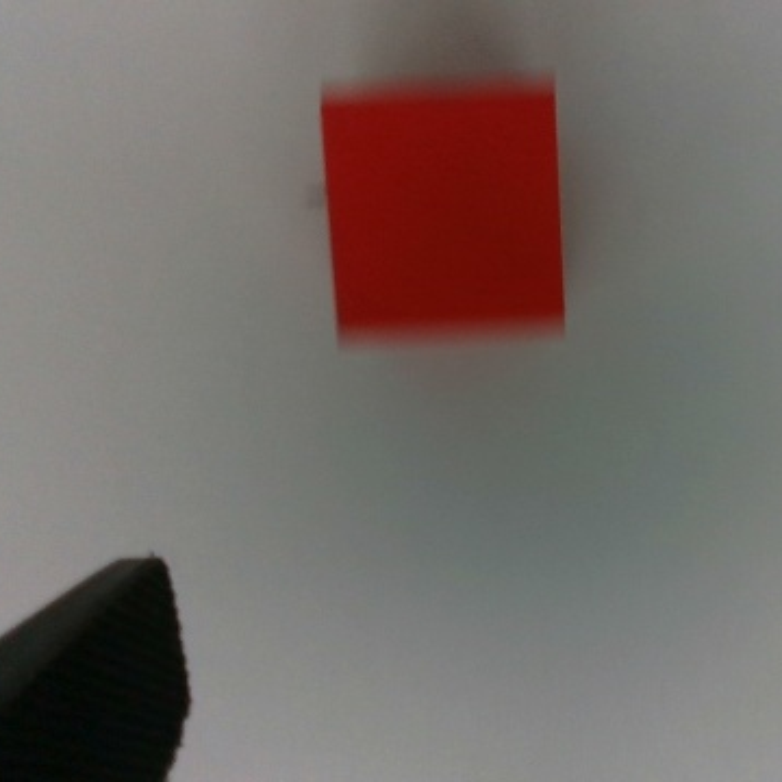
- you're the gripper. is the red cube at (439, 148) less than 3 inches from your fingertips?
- no
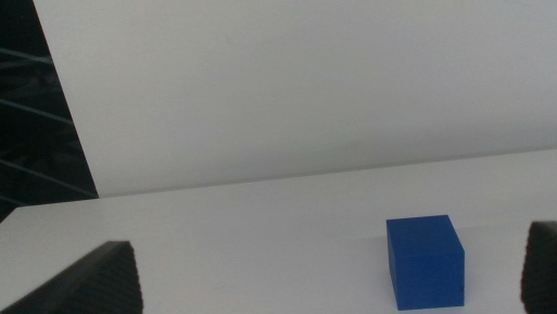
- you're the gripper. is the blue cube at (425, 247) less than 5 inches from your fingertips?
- no
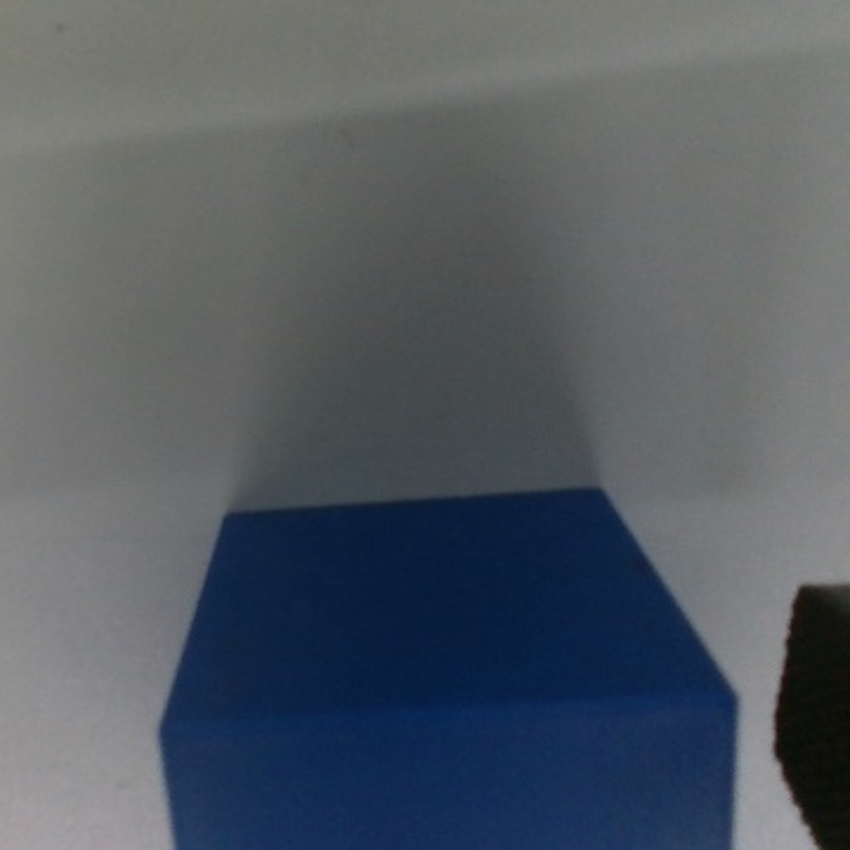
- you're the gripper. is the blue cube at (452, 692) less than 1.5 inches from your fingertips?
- yes
